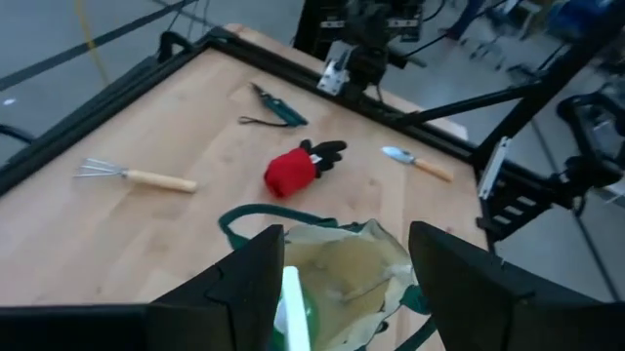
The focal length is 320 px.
How far is the wooden handle at pixel (161, 180) from the end of the gripper fingers?
Answer: Approx. 42.0 cm
